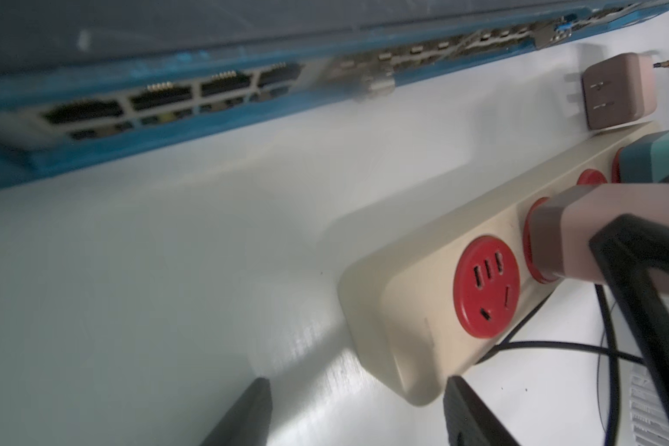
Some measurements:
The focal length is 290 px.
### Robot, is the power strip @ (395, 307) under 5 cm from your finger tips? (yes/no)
Yes

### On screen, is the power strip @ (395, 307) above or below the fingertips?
Above

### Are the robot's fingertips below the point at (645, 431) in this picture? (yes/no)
No

